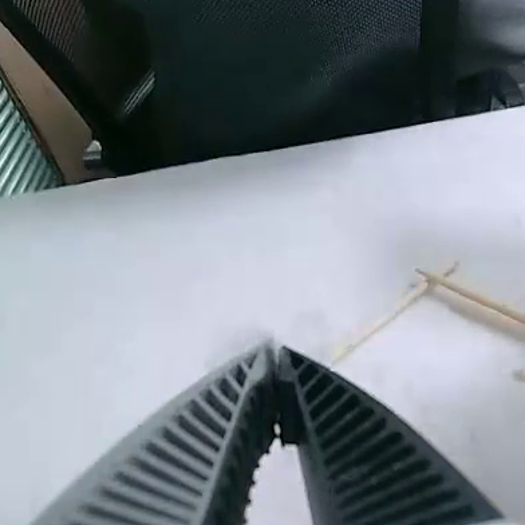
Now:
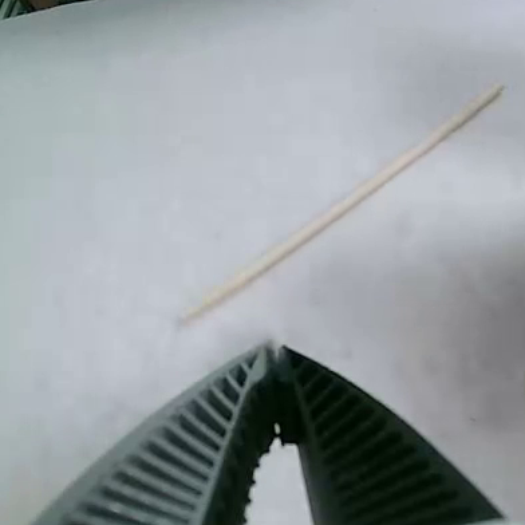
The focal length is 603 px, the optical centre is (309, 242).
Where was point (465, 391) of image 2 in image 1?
hidden
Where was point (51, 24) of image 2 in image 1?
[92, 198]
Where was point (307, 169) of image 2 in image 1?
[304, 325]
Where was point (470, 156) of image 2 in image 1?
[435, 317]
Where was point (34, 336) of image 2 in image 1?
[74, 469]
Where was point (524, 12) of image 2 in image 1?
[475, 201]
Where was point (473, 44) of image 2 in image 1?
[436, 225]
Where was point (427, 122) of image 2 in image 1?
[401, 288]
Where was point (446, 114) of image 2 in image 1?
[416, 282]
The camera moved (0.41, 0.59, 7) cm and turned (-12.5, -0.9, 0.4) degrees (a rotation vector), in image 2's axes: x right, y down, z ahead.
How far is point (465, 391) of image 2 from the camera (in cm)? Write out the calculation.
Same point in image 1: hidden, so can't triangulate
Estimated depth ~ 21.5 cm
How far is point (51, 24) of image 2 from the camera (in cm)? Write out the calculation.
Same point in image 1: (92, 198)
Lens distortion: small
Corrected for the turn = (92, 198) rotated by (12.5, 0.9, -0.4) degrees = (93, 64)
Disparity in x = 93 - 51 = 42 px
Pixels from centre = 93 - 309 = -216 px
Depth = (focal length * move right - pixels from centre * move ahead) / disparity = (603 * 0.41 - (-216) * 7) / 42 = (247.23 - (-1512)) / 42 = 1759.23 / 42 = 41.9 cm
